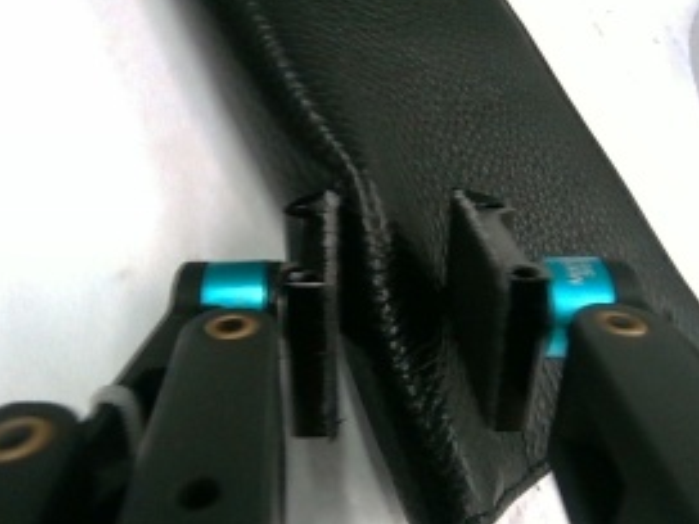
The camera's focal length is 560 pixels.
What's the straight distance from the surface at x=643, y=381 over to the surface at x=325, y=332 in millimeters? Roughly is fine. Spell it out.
forty-three millimetres
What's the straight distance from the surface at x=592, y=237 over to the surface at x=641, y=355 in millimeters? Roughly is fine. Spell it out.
fifty-seven millimetres
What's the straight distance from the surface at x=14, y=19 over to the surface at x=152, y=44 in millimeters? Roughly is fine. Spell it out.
thirty millimetres
